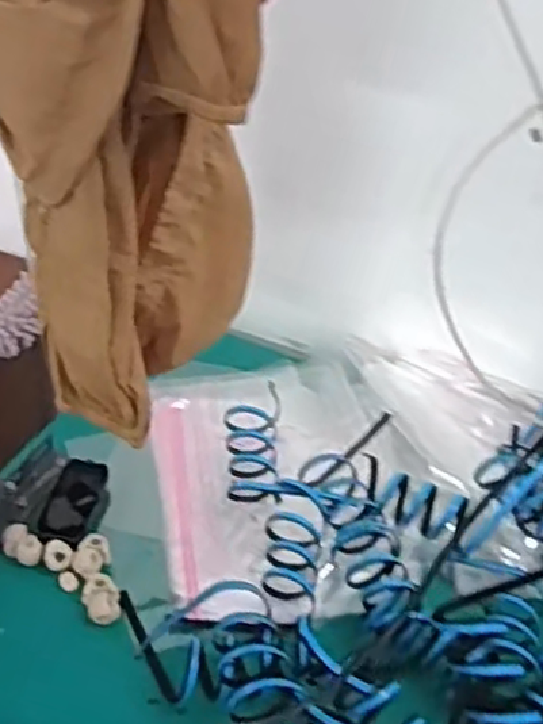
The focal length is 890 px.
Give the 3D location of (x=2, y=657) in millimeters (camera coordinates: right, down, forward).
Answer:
(-244, 267, 781)

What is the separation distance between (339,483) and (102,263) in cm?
45.8

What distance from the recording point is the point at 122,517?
3.045 ft

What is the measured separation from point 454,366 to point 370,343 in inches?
4.57

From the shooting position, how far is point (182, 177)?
60.6 cm

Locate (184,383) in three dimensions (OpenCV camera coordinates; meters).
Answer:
(-0.106, 0.026, 1.062)

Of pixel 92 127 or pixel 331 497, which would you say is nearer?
pixel 92 127

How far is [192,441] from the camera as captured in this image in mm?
1013

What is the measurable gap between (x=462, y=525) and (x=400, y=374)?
0.236 meters

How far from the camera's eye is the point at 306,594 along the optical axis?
83.4 cm

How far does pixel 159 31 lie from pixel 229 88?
0.049 m

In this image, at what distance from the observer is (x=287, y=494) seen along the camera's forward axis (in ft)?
3.070

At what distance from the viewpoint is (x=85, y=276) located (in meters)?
0.575

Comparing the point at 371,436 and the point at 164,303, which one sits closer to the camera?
the point at 164,303

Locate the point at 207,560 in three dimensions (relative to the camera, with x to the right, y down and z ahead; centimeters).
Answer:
(-6.6, 20.3, 90.3)

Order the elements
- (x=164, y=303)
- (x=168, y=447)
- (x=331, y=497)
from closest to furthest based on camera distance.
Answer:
(x=164, y=303) < (x=331, y=497) < (x=168, y=447)

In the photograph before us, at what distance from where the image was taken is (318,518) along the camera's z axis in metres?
0.909

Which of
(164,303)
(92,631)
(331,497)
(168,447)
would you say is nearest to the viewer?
(164,303)

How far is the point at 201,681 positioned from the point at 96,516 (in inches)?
9.23

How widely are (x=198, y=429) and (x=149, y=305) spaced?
0.379 metres

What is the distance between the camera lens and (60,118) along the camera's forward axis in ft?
1.627

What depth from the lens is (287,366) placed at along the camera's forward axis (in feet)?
3.659

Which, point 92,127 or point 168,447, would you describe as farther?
point 168,447
